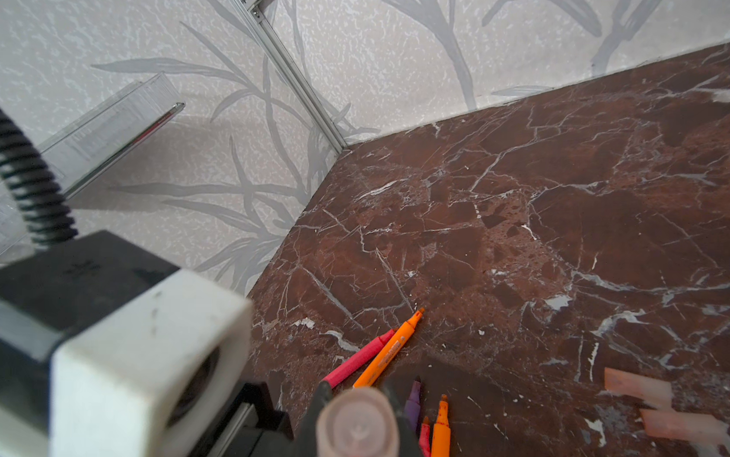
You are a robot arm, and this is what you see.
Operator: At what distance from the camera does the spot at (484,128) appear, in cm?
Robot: Roughly 53.9 cm.
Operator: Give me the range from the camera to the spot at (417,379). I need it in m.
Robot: The camera is 0.314 m from the spot at (417,379).
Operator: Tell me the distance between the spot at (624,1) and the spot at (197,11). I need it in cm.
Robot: About 74.7 cm apart.
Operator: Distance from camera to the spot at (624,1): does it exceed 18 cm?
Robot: yes
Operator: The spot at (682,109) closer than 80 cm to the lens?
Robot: yes
